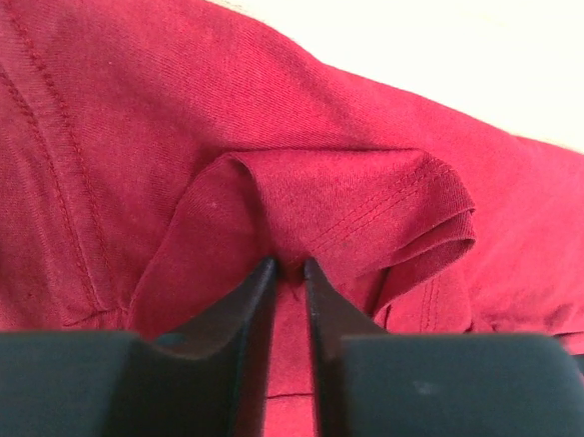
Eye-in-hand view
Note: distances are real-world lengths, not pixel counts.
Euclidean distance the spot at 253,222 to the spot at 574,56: 0.176 m
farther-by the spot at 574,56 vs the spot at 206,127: 0.066 m
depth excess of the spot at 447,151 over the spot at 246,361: 0.081 m
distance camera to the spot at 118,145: 0.113 m
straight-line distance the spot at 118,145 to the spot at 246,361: 0.073 m
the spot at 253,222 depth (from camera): 0.134 m
